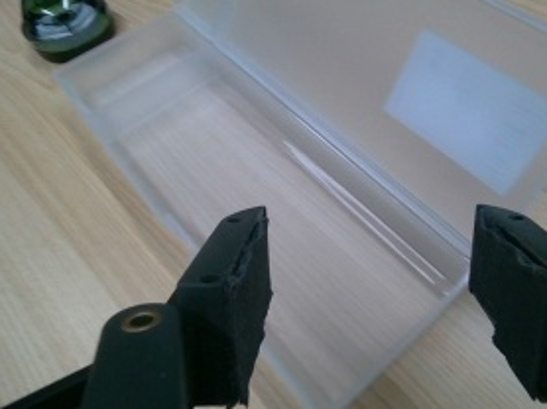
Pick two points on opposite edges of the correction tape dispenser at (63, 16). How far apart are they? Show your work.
Physical span ≈ 5.2 cm
Edge pixels: (22, 16), (111, 16)
Span in pixels = 111 − 22 = 89 px
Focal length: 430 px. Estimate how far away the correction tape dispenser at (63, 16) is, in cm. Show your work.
Distance = focal length × physical span / span in pixels = 430 × 5.2 / 89 = 25.1 cm
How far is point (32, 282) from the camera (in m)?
0.18
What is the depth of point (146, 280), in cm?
17.3
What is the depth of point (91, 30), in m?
0.24
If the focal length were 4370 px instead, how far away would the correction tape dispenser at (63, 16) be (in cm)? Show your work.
Distance = focal length × physical span / span in pixels = 4370 × 5.2 / 89 = 255.3 cm
